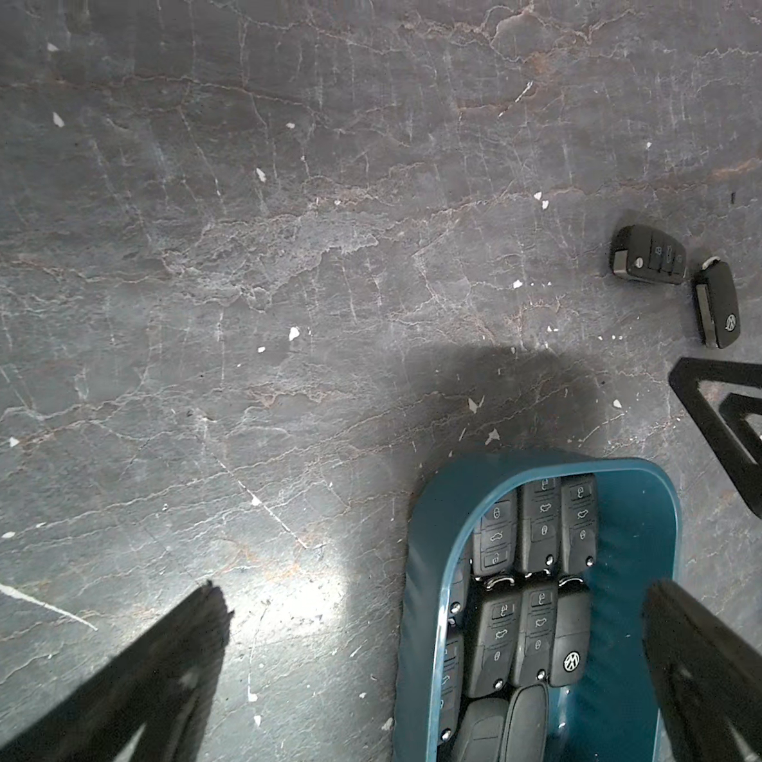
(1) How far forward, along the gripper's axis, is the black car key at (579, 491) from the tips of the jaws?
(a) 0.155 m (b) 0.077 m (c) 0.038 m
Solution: a
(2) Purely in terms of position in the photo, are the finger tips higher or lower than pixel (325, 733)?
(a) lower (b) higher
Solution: b
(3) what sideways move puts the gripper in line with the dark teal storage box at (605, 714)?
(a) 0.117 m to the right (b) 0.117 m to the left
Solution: a
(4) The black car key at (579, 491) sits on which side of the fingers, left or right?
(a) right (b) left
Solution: a
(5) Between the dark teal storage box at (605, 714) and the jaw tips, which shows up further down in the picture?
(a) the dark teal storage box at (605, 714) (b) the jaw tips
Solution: a
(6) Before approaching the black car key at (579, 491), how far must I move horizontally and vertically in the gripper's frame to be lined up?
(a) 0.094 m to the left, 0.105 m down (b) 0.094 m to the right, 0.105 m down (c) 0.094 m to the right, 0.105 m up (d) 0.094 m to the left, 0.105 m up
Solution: b
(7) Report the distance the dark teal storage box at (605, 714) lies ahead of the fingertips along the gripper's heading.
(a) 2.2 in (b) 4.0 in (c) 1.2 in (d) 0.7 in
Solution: b
